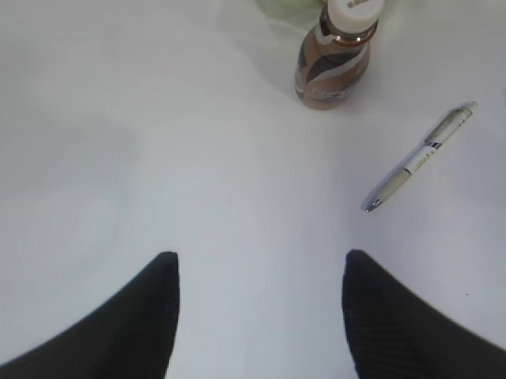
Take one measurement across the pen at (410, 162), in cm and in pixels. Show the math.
Physical size ≈ 15.0 cm
Opposite edges: (363, 210), (472, 101)
Size in the image = sqrt((472 - 363)^2 + (210 - 101)^2) = 154 px
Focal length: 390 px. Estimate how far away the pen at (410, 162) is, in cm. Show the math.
Depth = focal length * physical size / size in the image = 390 * 15.0 / 154 = 38.0 cm
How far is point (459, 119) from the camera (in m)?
0.373
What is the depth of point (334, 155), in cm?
38.4
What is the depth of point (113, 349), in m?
0.071
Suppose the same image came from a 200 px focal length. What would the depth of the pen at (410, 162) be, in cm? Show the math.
Depth = focal length * physical size / size in the image = 200 * 15.0 / 154 = 19.5 cm
